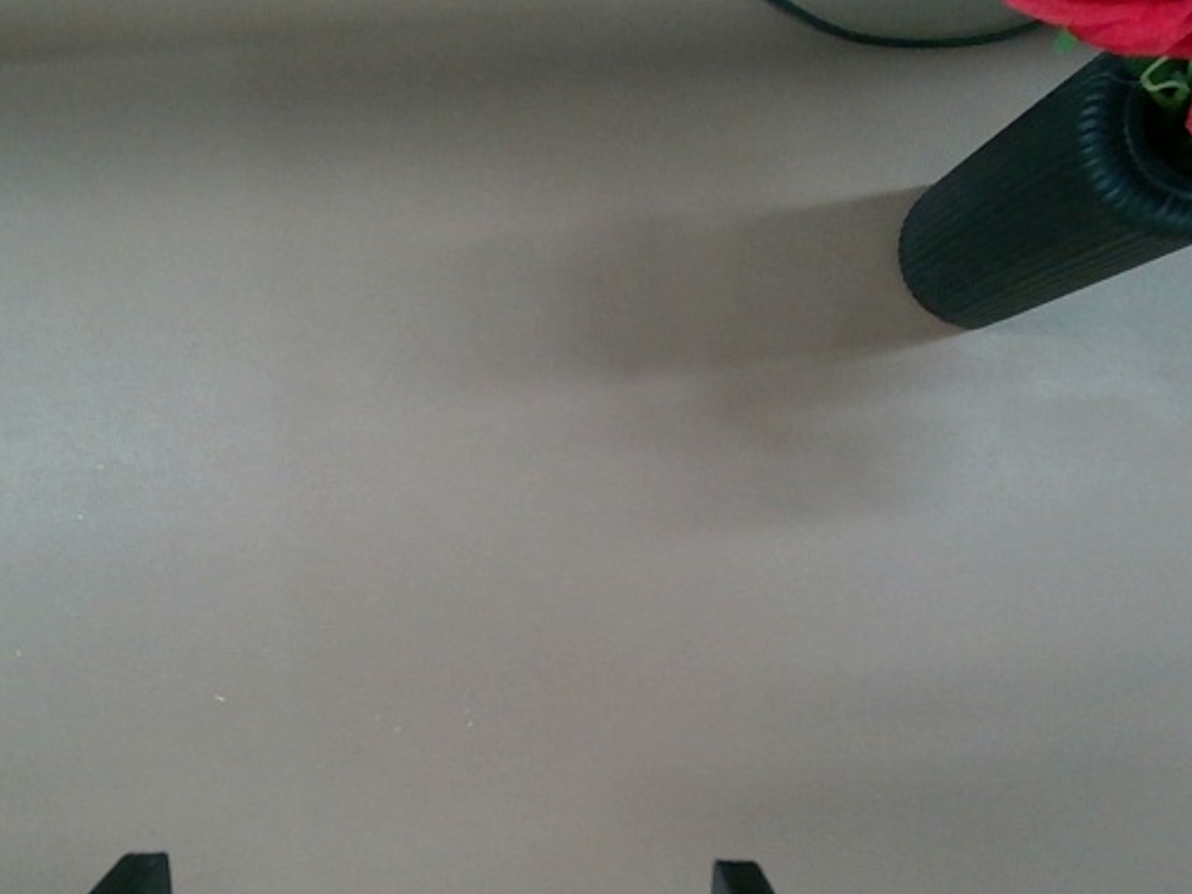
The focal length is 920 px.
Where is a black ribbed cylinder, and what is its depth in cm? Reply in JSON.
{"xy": [1069, 200], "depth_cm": 41.1}
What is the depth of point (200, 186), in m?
0.568
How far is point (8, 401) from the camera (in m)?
0.572
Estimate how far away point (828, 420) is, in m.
0.576
